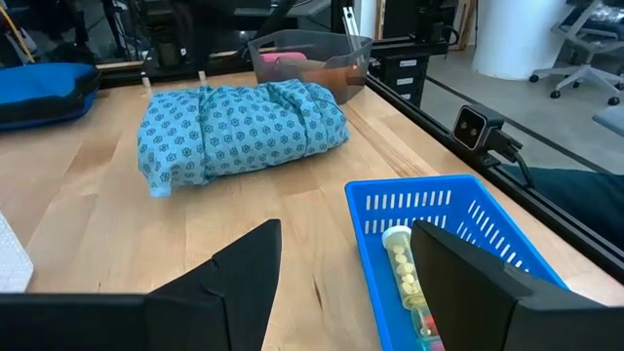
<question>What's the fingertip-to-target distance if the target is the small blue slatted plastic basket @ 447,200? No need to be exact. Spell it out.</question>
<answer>Twenty-two centimetres</answer>
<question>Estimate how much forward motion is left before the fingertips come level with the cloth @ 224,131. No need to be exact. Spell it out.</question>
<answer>Twenty-six centimetres</answer>
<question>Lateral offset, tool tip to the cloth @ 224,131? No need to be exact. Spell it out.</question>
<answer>Left: eleven centimetres</answer>
